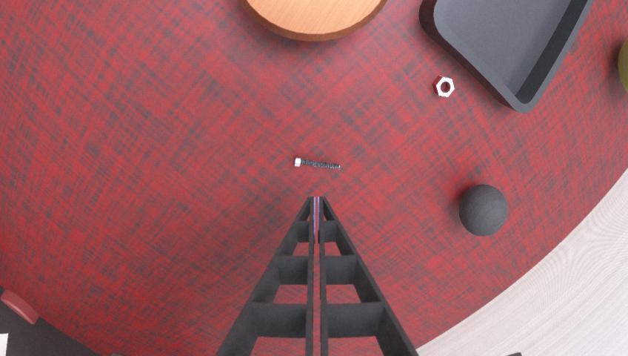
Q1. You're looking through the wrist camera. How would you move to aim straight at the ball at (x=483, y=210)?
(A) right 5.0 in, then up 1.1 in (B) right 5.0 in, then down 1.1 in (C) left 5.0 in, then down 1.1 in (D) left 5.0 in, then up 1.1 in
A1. B

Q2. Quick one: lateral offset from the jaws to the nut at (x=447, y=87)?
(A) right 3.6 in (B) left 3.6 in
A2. A

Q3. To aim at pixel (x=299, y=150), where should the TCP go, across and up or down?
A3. left 0.5 in, then up 0.4 in

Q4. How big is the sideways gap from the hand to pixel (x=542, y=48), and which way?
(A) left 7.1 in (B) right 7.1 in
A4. B

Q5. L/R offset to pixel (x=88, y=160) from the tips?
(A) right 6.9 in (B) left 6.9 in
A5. B

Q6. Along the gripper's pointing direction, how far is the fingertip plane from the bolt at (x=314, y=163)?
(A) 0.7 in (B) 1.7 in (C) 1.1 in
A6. B

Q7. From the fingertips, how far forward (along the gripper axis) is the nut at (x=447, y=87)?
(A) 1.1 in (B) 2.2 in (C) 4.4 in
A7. B

